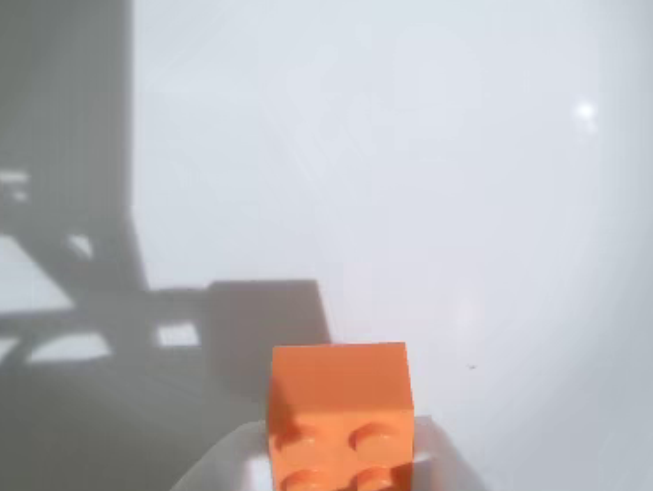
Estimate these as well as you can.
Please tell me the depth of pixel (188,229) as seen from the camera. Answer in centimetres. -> I'd say 12.1 centimetres.
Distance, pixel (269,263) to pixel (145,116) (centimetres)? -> 3.8 centimetres
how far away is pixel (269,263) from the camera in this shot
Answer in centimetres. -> Pixel (269,263) sits about 12.2 centimetres away.
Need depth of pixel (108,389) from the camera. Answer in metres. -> 0.120 metres or so.
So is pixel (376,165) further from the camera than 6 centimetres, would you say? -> Yes
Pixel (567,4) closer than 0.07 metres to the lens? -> No
